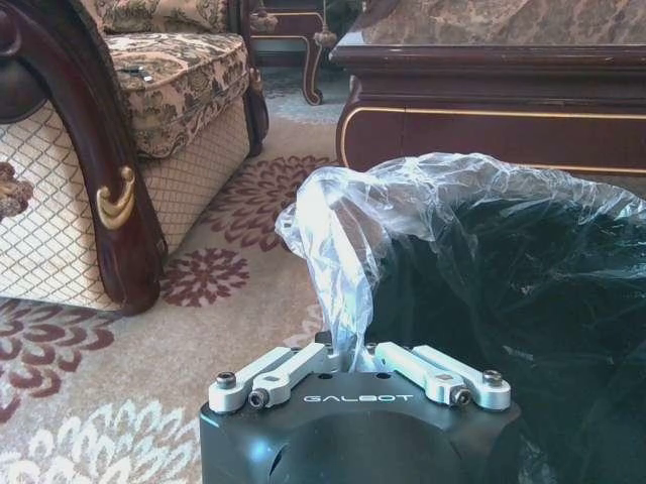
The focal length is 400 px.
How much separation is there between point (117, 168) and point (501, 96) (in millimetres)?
693

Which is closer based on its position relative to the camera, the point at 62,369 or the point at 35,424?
the point at 35,424

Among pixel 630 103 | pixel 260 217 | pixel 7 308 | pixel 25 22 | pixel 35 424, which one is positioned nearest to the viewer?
pixel 25 22

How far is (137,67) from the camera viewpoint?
82.3 centimetres

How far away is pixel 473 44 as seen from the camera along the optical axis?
0.608 m

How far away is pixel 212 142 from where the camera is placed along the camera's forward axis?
1150 millimetres

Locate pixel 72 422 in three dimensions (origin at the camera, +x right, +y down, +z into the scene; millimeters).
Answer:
(-444, 309, 693)

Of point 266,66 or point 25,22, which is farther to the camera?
point 266,66

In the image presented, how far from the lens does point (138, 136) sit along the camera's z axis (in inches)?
32.05

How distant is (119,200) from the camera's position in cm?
74.9

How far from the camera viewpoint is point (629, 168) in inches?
27.07

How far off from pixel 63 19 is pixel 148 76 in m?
0.219

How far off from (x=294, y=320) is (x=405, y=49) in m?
0.566

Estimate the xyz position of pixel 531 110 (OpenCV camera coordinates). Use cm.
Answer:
(34.2, -22.8, 65.5)

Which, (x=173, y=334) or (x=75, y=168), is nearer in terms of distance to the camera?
(x=75, y=168)

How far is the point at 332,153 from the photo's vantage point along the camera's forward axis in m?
1.550

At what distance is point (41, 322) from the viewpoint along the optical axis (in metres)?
0.886

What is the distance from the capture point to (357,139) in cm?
74.2

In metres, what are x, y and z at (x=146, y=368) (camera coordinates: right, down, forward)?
(-0.350, 0.238, 0.779)

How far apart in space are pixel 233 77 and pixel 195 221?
411mm

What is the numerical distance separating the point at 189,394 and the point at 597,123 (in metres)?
0.849

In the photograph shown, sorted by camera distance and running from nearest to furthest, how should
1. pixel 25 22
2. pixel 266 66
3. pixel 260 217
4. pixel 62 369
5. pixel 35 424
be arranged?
1. pixel 25 22
2. pixel 35 424
3. pixel 62 369
4. pixel 260 217
5. pixel 266 66

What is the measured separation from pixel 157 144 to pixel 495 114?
66.8cm
